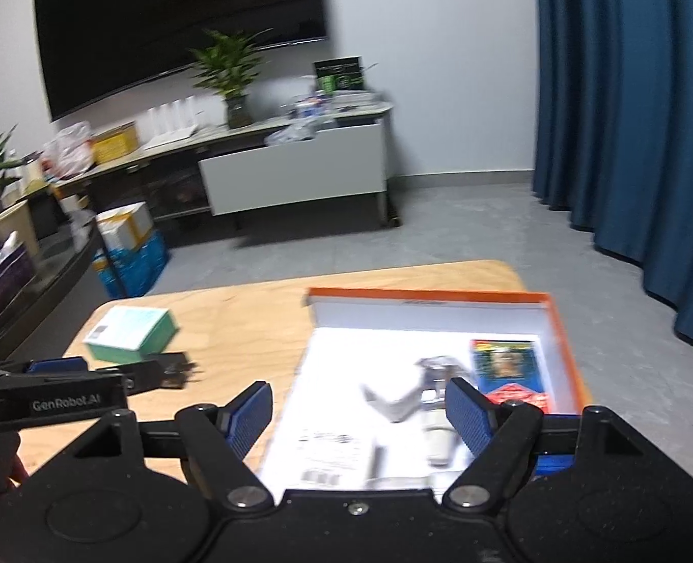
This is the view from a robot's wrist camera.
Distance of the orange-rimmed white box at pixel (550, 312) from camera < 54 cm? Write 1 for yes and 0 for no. 1
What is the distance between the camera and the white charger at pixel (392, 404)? Approximately 26 cm
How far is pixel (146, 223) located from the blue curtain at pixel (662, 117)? Approximately 177 cm
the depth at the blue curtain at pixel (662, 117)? Approximately 74 cm
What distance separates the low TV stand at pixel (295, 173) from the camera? Approximately 119 cm
